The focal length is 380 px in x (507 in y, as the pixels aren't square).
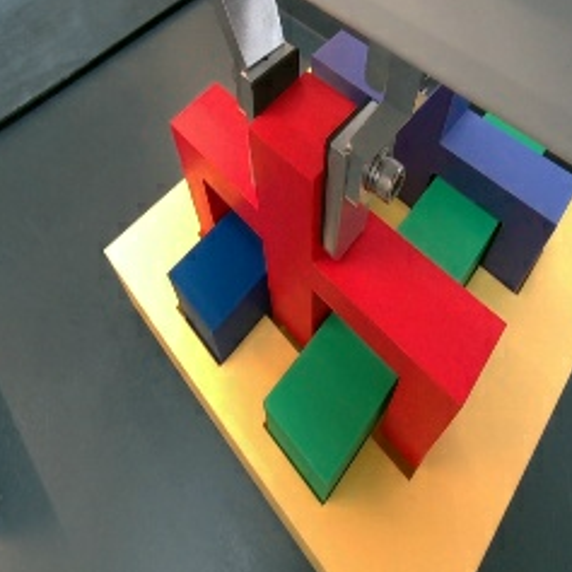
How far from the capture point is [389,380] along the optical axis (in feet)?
0.538

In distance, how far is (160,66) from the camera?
1.316 feet

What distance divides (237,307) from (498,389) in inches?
5.26

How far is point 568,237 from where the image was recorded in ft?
0.730

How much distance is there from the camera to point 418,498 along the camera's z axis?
0.169m

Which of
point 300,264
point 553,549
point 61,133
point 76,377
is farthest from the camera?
point 61,133

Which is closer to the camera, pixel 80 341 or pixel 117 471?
pixel 117 471

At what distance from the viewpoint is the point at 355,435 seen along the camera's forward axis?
0.155m

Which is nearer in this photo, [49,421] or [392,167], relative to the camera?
[392,167]

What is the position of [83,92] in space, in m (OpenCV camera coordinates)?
(-0.213, -0.152, 0.389)

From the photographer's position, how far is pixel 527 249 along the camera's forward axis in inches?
7.55

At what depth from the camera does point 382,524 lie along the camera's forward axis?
0.543 ft

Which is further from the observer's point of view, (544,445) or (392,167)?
(544,445)

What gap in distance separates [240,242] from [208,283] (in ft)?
0.078

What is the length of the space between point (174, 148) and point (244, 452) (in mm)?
244

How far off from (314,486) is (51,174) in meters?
0.321

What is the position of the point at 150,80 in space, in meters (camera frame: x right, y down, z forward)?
(-0.142, -0.162, 0.392)

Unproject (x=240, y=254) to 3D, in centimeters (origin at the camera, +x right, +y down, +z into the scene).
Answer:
(-2.4, -1.2, 19.5)

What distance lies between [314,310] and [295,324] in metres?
0.023

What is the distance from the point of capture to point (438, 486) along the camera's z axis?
0.171m

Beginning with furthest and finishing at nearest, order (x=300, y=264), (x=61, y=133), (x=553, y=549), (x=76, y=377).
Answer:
(x=61, y=133) → (x=76, y=377) → (x=553, y=549) → (x=300, y=264)

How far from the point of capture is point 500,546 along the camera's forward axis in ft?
0.682

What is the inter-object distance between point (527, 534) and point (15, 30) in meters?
0.525
